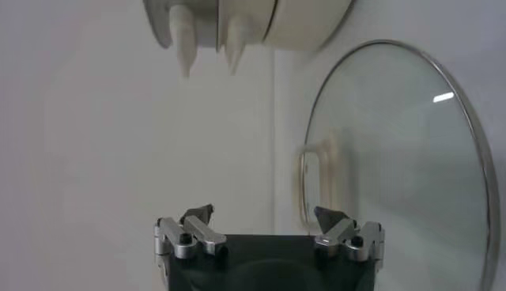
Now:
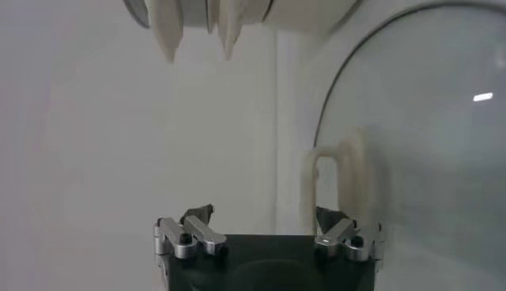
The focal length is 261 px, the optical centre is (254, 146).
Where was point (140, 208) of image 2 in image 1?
[150, 203]
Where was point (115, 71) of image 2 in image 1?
[128, 79]
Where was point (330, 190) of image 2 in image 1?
[318, 181]
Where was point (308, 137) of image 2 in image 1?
[301, 137]
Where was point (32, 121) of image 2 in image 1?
[53, 124]
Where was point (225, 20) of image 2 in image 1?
[232, 44]
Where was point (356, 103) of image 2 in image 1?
[337, 108]
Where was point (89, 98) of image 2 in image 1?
[105, 103]
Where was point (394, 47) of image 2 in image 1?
[363, 65]
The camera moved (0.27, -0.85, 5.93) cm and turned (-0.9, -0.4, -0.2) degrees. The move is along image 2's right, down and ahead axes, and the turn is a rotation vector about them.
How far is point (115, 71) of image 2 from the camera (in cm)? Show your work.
Same point in image 1: (128, 79)
Lens distortion: small
Corrected for the turn = (128, 79) rotated by (0.9, 0.4, 0.2) degrees = (130, 74)
Shift in x = 130 − 115 = 15 px
Pixels from centre = 130 − 254 = -124 px
Depth = (focal length × move right − pixels from centre × move ahead) ÷ shift = (261 × 0.27 − (-124) × 5.93) ÷ 15 = (70.47 − (-735.32)) ÷ 15 = 805.79 ÷ 15 = 53.7 cm
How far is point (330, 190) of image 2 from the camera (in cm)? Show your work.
Same point in image 1: (318, 181)
Lens distortion: small
Corrected for the turn = (318, 181) rotated by (0.9, 0.4, 0.2) degrees = (320, 177)
Shift in y = 177 − 190 = -13 px
Pixels from centre = 177 − 146 = 31 px
Depth = (focal length × move down − pixels from centre × move ahead) ÷ shift = (261 × (-0.85) − 31 × 5.93) ÷ (-13) = (-221.85 − 183.83) ÷ (-13) = -405.68 ÷ (-13) = 31.2 cm
